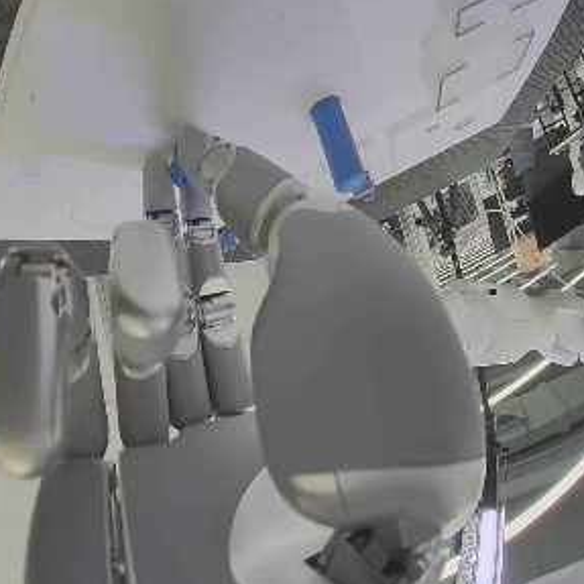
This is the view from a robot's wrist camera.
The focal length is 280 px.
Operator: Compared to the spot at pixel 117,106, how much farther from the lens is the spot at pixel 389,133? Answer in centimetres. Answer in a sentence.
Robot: The front-to-back separation from the spot at pixel 117,106 back to the spot at pixel 389,133 is 11.7 centimeters.
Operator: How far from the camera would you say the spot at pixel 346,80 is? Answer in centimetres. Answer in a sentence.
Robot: The z-distance from the camera to the spot at pixel 346,80 is 13.5 centimeters.
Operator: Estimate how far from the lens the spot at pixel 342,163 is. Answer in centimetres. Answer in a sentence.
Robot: Measured from the camera, the spot at pixel 342,163 is 12.4 centimeters away.
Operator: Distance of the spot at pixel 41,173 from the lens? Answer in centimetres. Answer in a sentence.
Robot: The depth at the spot at pixel 41,173 is 10.0 centimeters.
